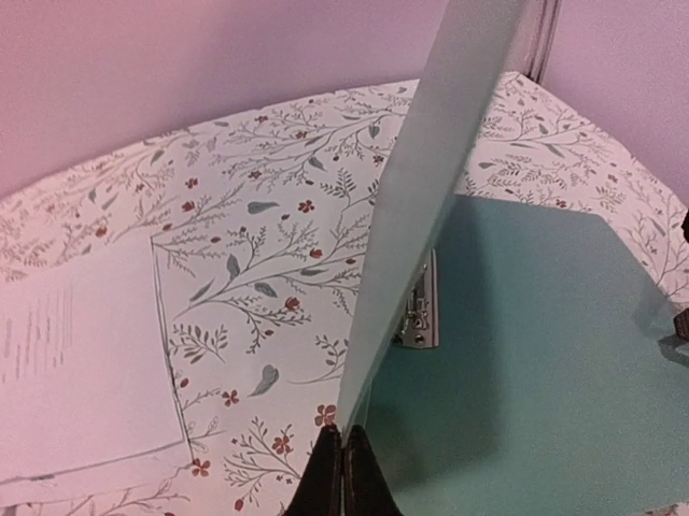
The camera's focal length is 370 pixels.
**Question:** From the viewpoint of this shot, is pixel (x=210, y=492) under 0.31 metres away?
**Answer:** Yes

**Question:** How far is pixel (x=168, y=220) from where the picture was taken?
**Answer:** Around 0.349 metres

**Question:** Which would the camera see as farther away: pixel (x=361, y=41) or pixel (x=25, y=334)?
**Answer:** Pixel (x=361, y=41)

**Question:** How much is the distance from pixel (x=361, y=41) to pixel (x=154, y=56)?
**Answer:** Around 0.293 metres

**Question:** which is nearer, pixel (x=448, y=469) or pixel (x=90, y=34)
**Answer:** Pixel (x=448, y=469)

